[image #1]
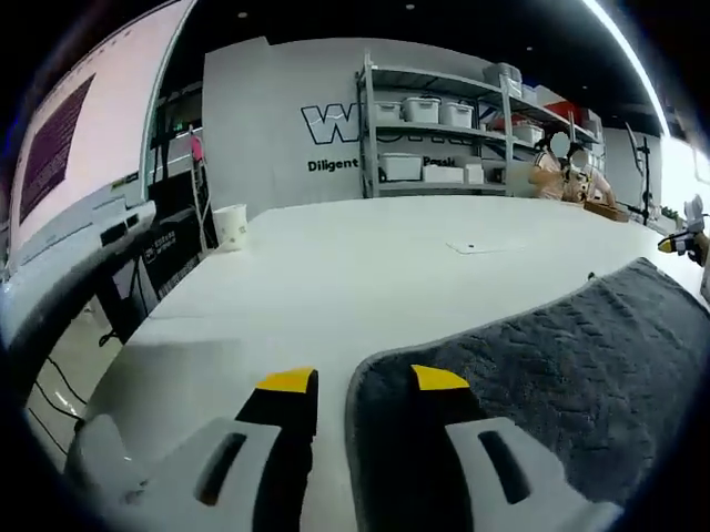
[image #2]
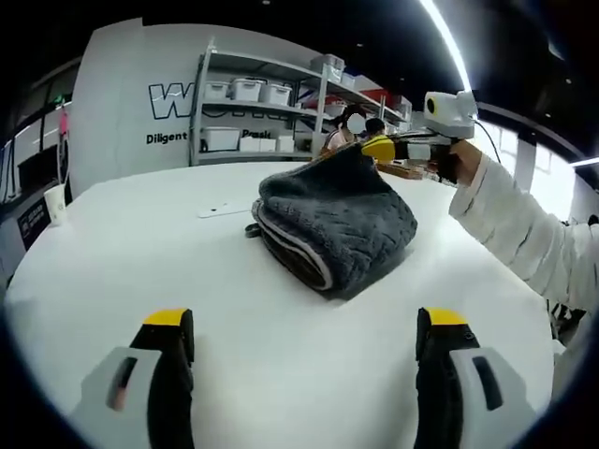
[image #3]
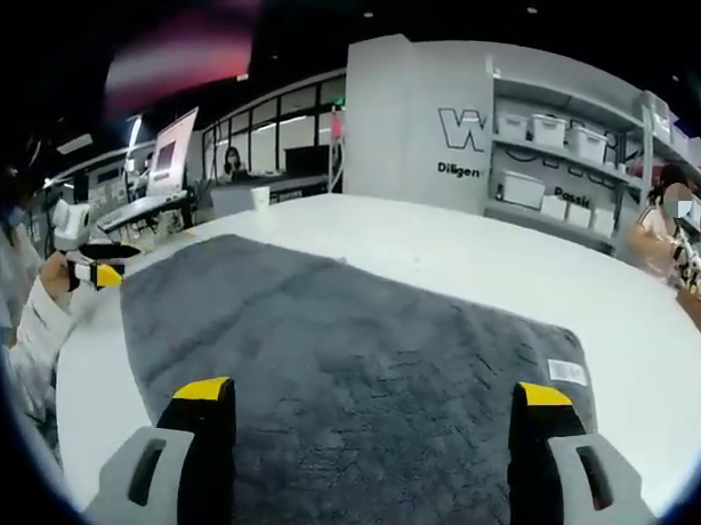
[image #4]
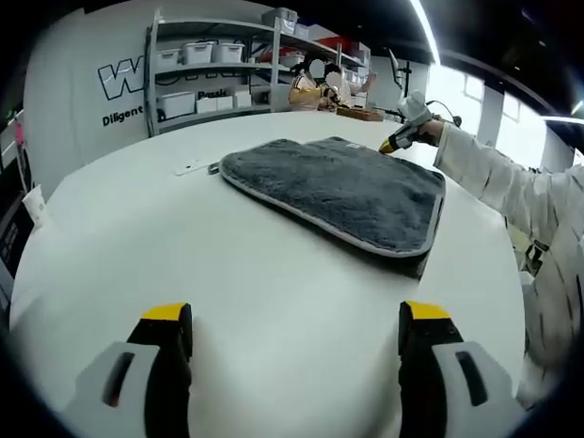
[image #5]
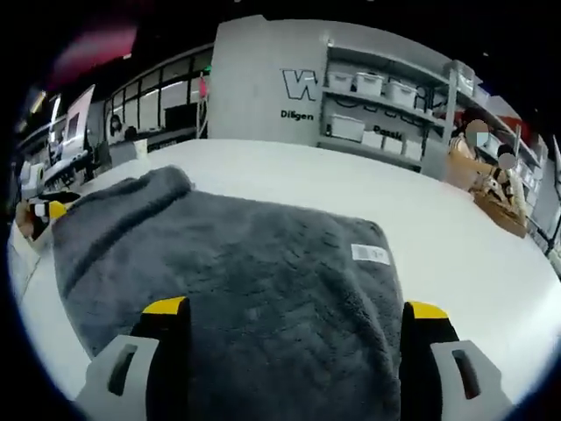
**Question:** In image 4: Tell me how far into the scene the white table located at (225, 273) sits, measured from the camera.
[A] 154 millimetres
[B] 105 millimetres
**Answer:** [A] 154 millimetres

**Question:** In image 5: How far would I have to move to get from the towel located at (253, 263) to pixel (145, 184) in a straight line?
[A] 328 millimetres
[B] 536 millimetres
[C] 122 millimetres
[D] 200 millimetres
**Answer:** [A] 328 millimetres

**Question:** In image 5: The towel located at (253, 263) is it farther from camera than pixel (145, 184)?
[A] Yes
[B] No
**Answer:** [B] No

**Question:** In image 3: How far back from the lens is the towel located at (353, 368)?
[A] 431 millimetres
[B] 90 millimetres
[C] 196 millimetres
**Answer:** [C] 196 millimetres

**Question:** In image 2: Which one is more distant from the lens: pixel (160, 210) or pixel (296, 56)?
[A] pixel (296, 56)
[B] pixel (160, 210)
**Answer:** [A] pixel (296, 56)

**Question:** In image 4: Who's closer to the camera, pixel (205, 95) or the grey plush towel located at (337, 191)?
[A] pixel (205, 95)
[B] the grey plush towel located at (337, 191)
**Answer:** [B] the grey plush towel located at (337, 191)

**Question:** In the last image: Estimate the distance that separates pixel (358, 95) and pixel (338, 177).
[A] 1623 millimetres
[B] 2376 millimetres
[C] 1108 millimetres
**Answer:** [A] 1623 millimetres

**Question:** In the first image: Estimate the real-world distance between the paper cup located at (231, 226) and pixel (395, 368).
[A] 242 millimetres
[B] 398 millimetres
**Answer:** [B] 398 millimetres

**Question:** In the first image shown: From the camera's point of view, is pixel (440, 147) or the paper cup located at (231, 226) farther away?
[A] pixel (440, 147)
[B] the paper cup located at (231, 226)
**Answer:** [A] pixel (440, 147)

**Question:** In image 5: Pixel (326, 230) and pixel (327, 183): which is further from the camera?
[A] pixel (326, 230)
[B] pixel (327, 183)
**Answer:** [B] pixel (327, 183)

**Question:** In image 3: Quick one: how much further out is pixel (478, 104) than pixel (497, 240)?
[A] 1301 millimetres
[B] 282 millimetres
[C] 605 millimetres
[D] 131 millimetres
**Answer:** [A] 1301 millimetres

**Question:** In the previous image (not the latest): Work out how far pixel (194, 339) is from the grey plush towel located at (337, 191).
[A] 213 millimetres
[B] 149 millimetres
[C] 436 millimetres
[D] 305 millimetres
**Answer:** [A] 213 millimetres

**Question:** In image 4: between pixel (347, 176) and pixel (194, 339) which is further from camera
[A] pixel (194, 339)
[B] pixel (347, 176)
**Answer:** [B] pixel (347, 176)

